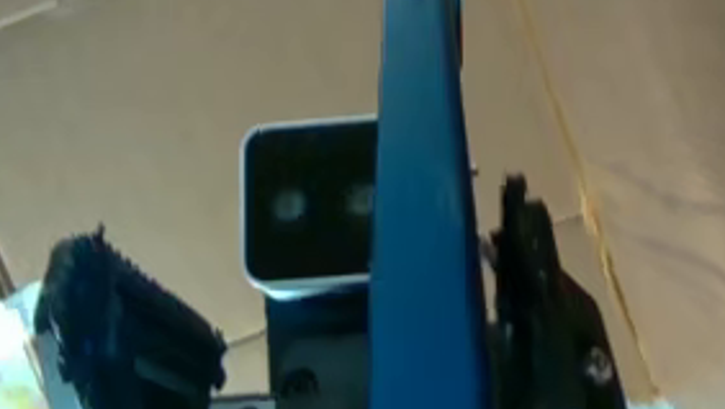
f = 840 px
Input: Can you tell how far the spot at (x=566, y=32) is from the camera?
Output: It's roughly 66.2 cm from the lens.
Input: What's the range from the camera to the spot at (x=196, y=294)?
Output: Depth: 88.0 cm.
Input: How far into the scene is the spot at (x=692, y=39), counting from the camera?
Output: It's about 39.6 cm away.
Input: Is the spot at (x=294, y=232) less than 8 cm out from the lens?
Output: Nope.
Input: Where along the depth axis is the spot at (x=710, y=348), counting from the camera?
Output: 57.2 cm.
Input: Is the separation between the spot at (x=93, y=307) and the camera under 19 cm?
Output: Yep.
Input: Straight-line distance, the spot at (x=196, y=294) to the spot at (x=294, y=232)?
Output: Best guess: 73.2 cm.
